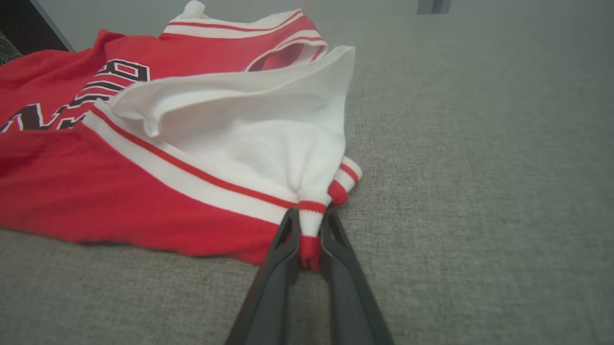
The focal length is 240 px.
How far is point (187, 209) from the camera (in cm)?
10.6
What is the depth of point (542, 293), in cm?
8.4
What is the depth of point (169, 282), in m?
0.10
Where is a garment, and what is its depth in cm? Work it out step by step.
Position in the image: (188, 159)
Endpoints: (173, 77), (184, 253)
Apparent size = sqrt((184 - 173)^2 + (253 - 77)^2) = 176 px
True size ≈ 8.0 cm
Depth = focal length * true size / apparent size = 240 * 8.0 / 176 = 10.9 cm
